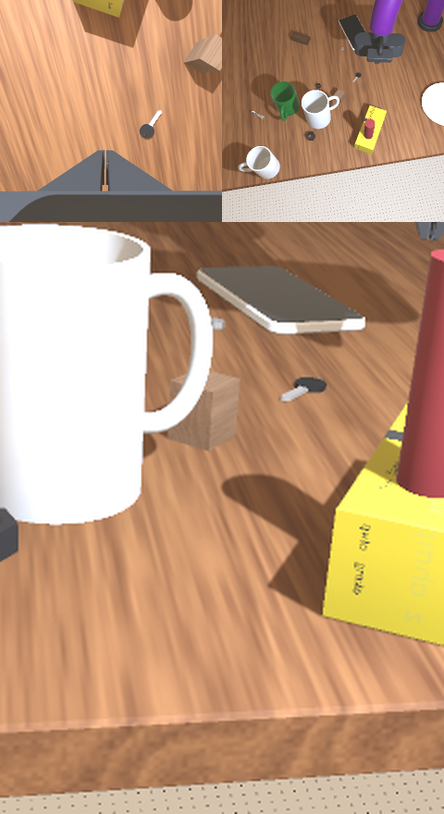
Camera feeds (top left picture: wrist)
> depth from camera for the key at (149, 127)
Approx. 7.7 in
> Point (23, 76) is how far from the camera?
Approx. 7.2 in
> Tell me the distance from the camera to the block at (209, 54).
Approx. 6.1 in
> How far are the block at (209, 54) and the key at (149, 127) from each other?
Approx. 4.0 in
